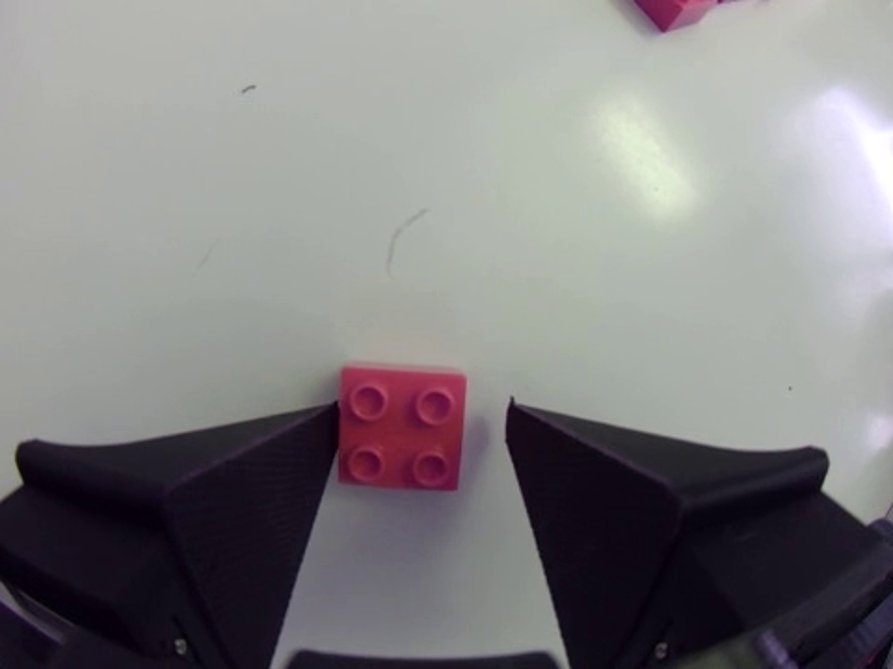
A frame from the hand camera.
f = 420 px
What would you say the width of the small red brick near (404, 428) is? It measures about 3.3 cm.
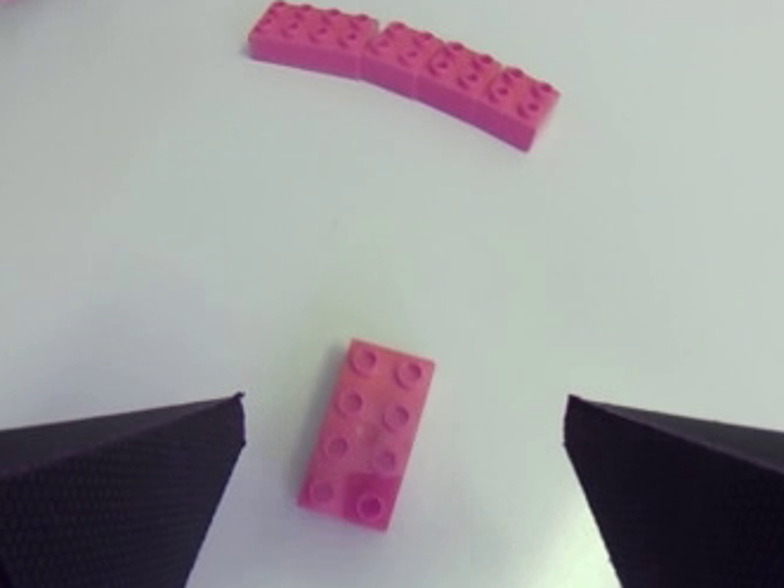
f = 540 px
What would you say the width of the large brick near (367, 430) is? It measures about 3.2 cm.
